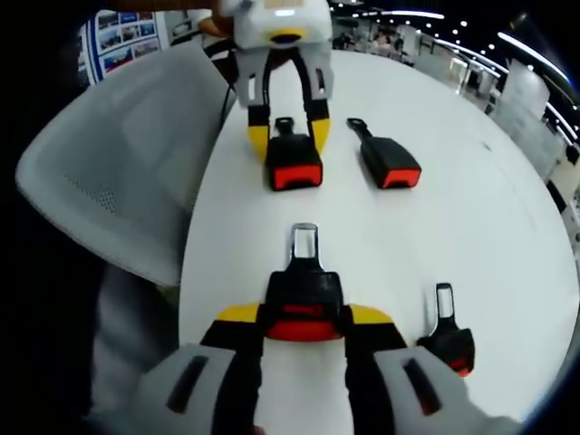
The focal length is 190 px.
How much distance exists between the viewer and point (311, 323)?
0.099 metres

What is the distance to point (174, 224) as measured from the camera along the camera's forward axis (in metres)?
0.170

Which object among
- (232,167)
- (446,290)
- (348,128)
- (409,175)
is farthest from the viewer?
(348,128)

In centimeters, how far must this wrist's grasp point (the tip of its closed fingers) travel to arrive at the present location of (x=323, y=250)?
4.9

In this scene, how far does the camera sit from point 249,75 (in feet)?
0.451

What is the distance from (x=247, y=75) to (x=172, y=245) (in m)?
0.177

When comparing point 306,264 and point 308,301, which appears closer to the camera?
point 308,301

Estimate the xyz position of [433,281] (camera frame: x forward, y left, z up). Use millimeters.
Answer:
(128, -118, -52)

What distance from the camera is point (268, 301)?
0.364ft

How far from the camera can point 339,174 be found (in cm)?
19.8

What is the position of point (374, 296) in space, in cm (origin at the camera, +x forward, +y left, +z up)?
(12.8, -5.9, -5.6)

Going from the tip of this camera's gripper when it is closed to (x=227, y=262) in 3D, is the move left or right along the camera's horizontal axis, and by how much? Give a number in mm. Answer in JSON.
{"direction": "left", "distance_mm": 60}

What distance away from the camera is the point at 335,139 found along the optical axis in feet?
0.775

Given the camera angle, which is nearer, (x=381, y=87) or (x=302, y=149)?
(x=302, y=149)

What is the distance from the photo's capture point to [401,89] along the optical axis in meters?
0.427

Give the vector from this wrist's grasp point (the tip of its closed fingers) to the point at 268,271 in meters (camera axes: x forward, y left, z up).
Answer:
(0.017, 0.025, 0.024)

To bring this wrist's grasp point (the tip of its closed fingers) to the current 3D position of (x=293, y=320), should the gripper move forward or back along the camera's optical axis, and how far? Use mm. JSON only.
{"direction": "back", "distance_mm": 25}

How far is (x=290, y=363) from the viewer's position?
10.4cm

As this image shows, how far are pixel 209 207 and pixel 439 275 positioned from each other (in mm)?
229

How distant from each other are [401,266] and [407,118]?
31.6 cm

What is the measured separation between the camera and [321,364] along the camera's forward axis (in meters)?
0.103

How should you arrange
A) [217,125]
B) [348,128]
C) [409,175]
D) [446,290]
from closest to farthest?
[446,290] → [409,175] → [348,128] → [217,125]

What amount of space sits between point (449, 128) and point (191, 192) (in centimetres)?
51.7

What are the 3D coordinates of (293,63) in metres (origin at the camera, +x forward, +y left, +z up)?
(0.586, 0.013, 0.644)

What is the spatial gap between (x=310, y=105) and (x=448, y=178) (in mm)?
206

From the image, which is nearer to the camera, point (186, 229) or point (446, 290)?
point (446, 290)

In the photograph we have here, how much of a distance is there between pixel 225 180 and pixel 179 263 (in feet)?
0.330
